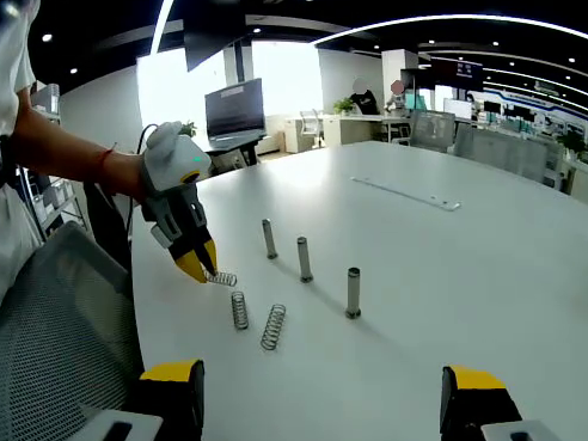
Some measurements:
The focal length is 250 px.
what's the real distance pixel x=291, y=250 to pixel x=234, y=362
[cm] 20.2
I want to know how far pixel x=531, y=287 is from pixel x=129, y=147. [cm] 451.9
Quick one: depth of pixel x=519, y=207, in cm? 44.5
Let me know whether pixel x=531, y=287 is farther from the camera than 11 cm. yes
camera to pixel x=234, y=362 distance pls
[cm] 21.2
How much distance separates the camera from pixel x=289, y=48, in cm? 429.0
How far from the camera would you say pixel x=463, y=310 is, in cm? 22.6
